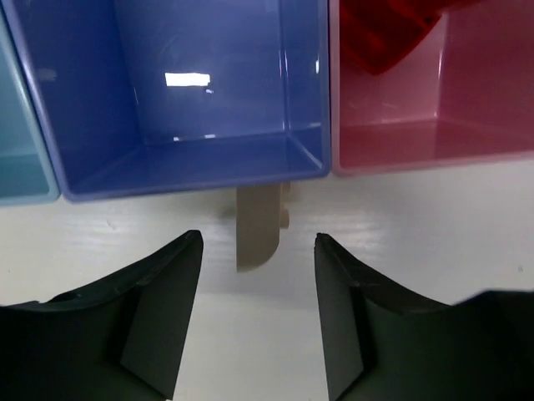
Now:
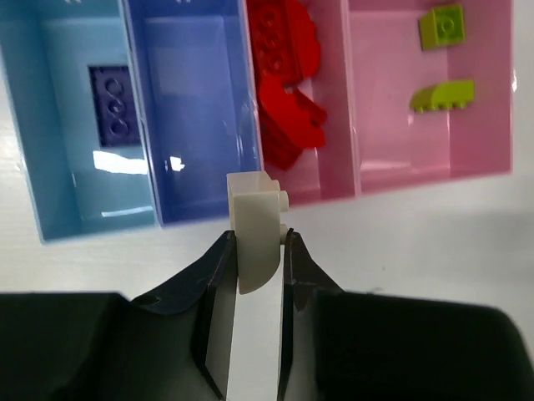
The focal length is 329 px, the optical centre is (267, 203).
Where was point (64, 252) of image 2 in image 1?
out of view
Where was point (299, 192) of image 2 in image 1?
[394, 126]
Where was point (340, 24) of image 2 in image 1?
out of view
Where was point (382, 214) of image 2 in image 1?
out of view
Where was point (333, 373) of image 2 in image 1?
on the gripper
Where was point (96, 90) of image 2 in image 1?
out of view
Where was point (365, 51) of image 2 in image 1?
out of view
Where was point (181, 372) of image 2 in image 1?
on the gripper
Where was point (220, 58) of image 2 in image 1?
out of view
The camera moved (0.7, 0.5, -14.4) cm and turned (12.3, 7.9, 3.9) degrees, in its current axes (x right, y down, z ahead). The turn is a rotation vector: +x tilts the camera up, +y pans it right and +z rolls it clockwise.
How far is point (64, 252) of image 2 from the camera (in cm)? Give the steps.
In image 1: out of view, so can't triangulate
Estimated depth ≈ 27.8 cm
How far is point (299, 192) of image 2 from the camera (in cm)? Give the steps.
In image 1: (394, 126)
Lens distortion: small
With the camera's turn undone = (394, 126) rotated by (-12.3, -7.9, -3.9) degrees = (339, 193)
Disparity in x = 339 - 299 = 40 px
Pixels from centre = 339 - 267 = 72 px
Depth = (focal length * move right - pixels from centre * move ahead) / disparity = (329 * 0.7 - 72 * (-14.4)) / 40 = (230.3 - (-1036.8)) / 40 = 1267.1 / 40 = 31.7 cm
